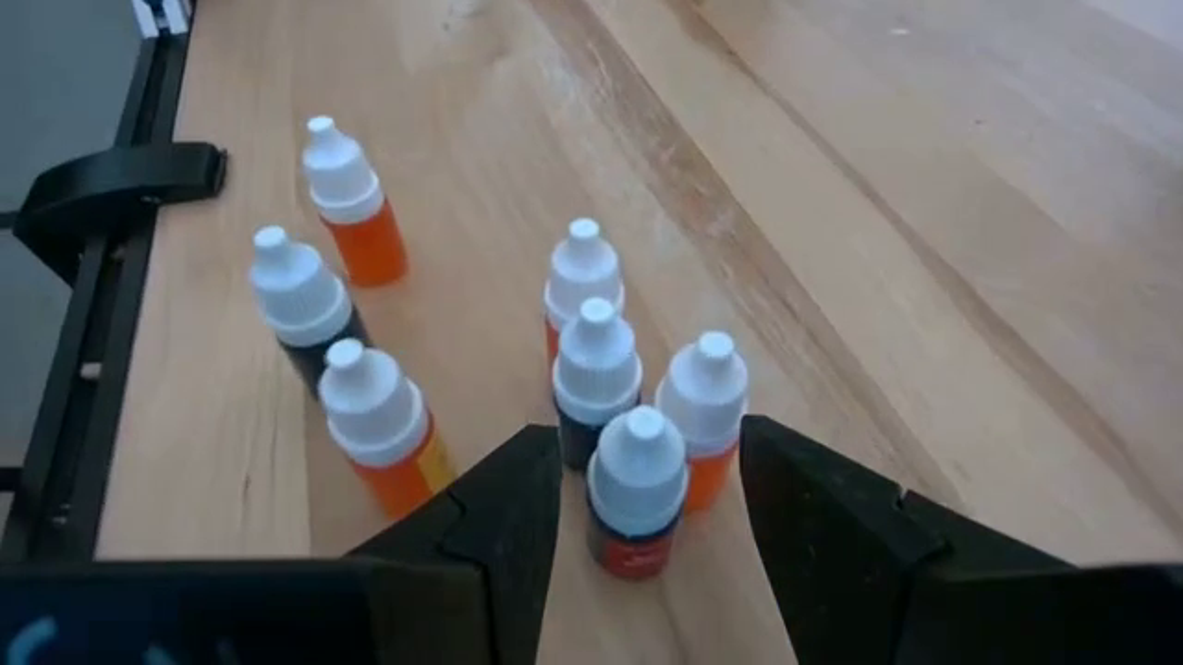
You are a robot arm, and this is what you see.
Query: If the cap located at (638, 477) is your reference, is the small white-capped bottle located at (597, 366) up or down in this image? Answer in JSON.
Result: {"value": "up"}
Query: Considering only width, is the cap located at (638, 477) too wide to pass between fingers opened to 3cm? Answer in JSON.
Result: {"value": false}
